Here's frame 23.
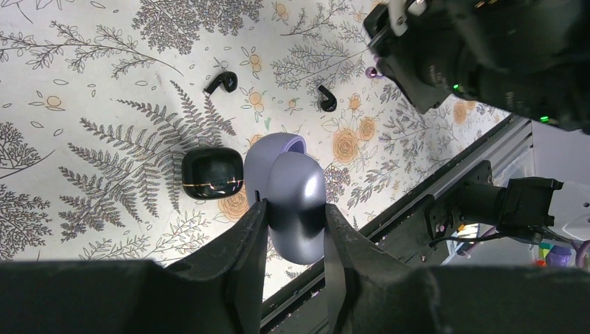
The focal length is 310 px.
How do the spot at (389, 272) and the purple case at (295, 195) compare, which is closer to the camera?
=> the spot at (389, 272)
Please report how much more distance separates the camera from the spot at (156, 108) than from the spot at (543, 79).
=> approx. 9.7 cm
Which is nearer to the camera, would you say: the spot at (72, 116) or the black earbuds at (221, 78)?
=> the spot at (72, 116)
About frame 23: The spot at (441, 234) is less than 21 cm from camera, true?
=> nope
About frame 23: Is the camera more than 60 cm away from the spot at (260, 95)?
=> nope
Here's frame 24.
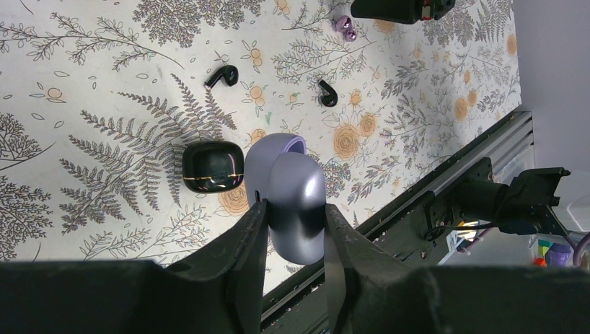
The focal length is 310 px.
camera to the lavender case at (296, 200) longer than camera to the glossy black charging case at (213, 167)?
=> nope
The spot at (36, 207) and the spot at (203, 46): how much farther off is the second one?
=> approx. 5.5 cm
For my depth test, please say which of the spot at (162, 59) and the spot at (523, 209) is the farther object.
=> the spot at (523, 209)
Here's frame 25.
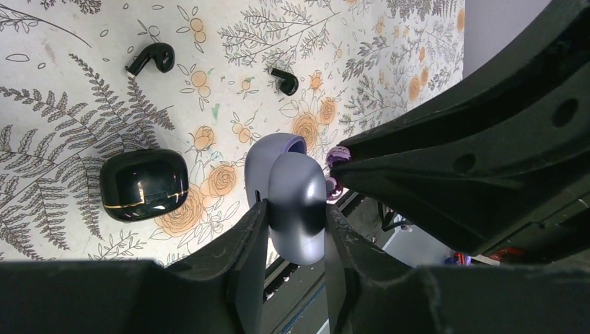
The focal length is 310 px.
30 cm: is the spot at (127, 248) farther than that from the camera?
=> nope
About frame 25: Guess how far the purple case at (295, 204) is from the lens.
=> approx. 13.5 cm
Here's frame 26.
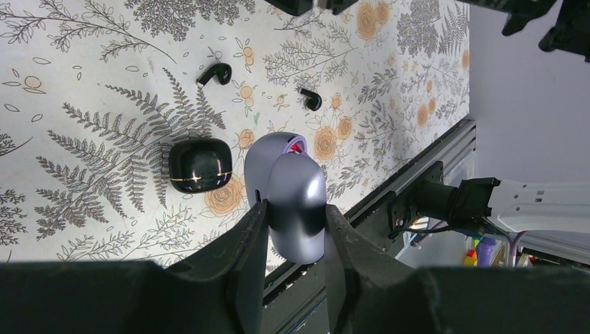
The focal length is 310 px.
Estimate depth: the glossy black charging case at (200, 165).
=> approx. 24.8 cm
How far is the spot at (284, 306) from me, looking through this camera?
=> approx. 37.2 cm
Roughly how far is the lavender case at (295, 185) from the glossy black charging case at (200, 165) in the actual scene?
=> approx. 13.8 cm
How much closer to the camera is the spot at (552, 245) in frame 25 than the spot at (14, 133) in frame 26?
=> 7.7 cm
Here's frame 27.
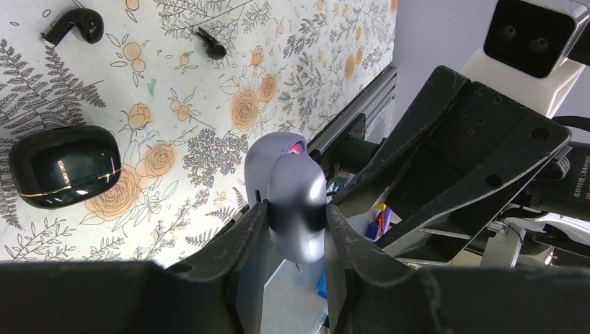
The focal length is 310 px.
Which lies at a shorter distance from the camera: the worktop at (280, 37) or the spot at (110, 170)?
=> the spot at (110, 170)
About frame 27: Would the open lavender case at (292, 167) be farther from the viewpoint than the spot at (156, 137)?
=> nope
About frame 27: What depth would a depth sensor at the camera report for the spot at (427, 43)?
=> approx. 67.3 cm
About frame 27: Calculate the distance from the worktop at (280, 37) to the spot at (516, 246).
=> approx. 97.1 cm
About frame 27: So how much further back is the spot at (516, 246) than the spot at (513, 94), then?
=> approx. 73.3 cm
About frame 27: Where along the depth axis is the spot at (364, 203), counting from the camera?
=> approx. 19.2 cm
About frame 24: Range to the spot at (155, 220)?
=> approx. 26.0 cm
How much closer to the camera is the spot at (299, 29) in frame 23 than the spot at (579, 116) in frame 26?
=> 27.8 cm
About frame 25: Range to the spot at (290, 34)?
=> approx. 28.5 cm
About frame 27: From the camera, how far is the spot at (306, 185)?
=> approx. 13.2 cm
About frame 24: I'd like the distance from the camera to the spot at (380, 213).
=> approx. 41.9 cm
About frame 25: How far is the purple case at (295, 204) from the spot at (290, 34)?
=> approx. 20.4 cm
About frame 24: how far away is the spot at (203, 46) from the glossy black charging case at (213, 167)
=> approx. 10.7 cm
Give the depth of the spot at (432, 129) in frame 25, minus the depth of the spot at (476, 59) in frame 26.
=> -54.5 cm
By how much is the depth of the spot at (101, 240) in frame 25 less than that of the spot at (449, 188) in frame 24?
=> 29.0 cm
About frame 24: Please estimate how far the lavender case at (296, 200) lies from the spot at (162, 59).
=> approx. 19.1 cm
